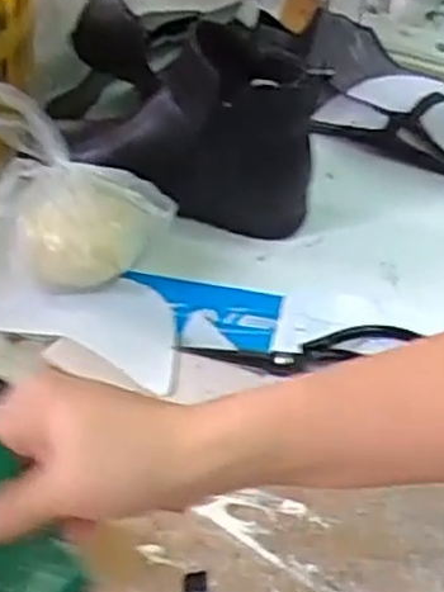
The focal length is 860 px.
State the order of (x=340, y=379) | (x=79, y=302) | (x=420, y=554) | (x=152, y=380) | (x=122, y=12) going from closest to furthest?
(x=340, y=379) → (x=420, y=554) → (x=152, y=380) → (x=79, y=302) → (x=122, y=12)

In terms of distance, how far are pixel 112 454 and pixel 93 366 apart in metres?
0.264

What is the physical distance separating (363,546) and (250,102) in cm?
32.4

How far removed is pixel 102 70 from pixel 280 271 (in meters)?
0.277

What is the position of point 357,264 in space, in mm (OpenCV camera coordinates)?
(108, -25, 684)

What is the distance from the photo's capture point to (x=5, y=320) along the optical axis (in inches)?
25.10

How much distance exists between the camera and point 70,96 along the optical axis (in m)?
0.830

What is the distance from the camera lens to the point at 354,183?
30.08 inches

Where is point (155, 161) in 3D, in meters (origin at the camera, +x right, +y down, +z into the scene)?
(-0.050, -0.103, 0.668)

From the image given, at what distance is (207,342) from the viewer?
618 millimetres

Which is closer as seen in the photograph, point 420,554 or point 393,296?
point 420,554

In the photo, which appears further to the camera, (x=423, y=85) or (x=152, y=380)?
(x=423, y=85)

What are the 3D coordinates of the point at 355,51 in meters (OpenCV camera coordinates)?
(0.132, -0.240, 0.846)

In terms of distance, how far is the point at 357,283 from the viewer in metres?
0.671

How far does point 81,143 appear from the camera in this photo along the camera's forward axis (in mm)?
714

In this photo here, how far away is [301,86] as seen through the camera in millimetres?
627

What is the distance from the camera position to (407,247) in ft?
2.305

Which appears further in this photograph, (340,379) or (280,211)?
(280,211)

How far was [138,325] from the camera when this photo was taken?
2.048 ft

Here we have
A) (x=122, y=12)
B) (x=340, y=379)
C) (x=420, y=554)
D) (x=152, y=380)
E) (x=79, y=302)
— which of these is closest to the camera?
(x=340, y=379)

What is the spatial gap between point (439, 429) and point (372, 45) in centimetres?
60.8

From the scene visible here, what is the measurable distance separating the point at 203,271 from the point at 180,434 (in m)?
0.356

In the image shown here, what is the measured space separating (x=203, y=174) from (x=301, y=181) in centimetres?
7.8
